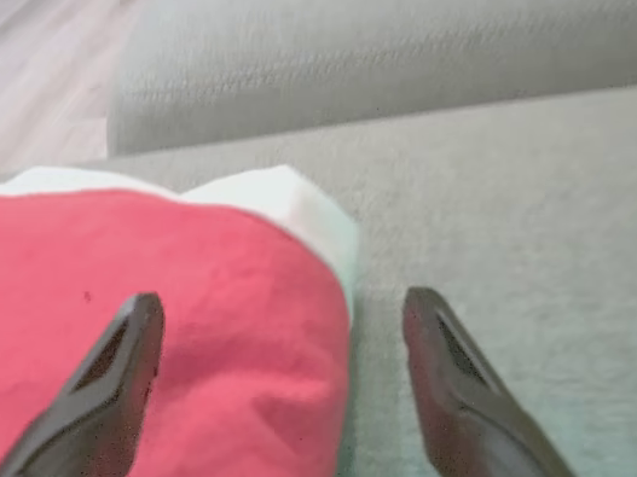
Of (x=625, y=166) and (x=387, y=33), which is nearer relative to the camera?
(x=625, y=166)

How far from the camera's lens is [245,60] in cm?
43.6

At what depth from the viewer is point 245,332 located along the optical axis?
0.391ft

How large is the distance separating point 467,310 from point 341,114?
0.946 feet

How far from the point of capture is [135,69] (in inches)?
18.42

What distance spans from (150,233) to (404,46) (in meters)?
0.326

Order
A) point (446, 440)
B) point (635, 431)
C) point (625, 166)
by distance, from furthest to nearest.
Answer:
point (625, 166), point (635, 431), point (446, 440)

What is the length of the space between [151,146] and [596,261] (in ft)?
1.162

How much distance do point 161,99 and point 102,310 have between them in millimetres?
351

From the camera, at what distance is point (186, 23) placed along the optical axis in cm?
47.7

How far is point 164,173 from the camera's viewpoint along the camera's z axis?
0.272 metres

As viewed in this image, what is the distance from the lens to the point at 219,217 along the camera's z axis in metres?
0.140

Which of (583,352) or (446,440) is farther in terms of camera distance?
(583,352)

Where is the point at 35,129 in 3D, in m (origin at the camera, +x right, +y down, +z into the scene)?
(-0.580, -0.224, 1.192)

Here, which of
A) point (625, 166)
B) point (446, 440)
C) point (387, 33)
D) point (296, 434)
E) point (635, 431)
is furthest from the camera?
point (387, 33)

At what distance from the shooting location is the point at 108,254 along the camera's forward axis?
0.443 feet

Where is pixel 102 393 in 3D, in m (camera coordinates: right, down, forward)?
(-0.030, 0.021, 0.080)

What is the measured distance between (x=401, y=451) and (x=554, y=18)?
360 millimetres

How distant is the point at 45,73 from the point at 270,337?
1527 mm

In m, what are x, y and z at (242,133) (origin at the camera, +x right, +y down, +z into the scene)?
(-0.056, -0.077, 0.439)

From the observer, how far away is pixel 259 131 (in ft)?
1.436

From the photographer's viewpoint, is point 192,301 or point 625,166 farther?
point 625,166

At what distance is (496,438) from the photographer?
76mm
